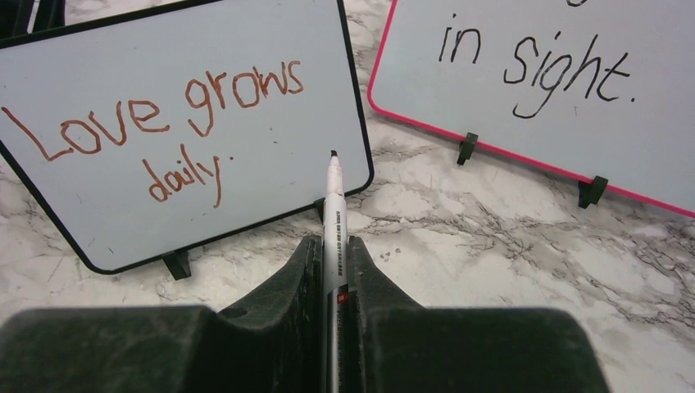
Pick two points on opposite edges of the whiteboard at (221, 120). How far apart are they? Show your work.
Real span ≈ 29.7 cm
Endpoints: (12, 166), (358, 91)
Span in the image = √((358 − 12)² + (166 − 91)²) = 354 px
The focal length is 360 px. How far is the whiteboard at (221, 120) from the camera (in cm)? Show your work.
Distance = focal length × real span ÷ span in the image = 360 × 29.7 ÷ 354 = 30.2 cm
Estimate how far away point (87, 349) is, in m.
0.031
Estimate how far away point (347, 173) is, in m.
0.376
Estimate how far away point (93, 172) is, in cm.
30.2
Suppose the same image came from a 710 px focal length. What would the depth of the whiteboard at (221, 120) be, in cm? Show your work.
Distance = focal length × real span ÷ span in the image = 710 × 29.7 ÷ 354 = 59.6 cm
